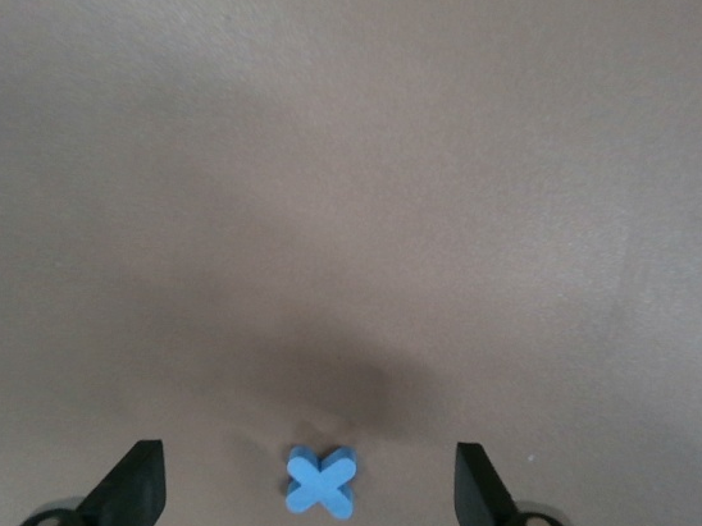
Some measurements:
Query: What's the camera's distance to the spot at pixel x=465, y=69?
Result: The distance between the camera and the spot at pixel x=465, y=69 comes out to 158 mm.
Query: Find the distance between the spot at pixel x=574, y=167 and the camera.
Result: The spot at pixel x=574, y=167 sits 161 mm from the camera.
Query: depth of the spot at pixel x=379, y=254
Result: In this image, the depth of the spot at pixel x=379, y=254 is roughly 167 mm.
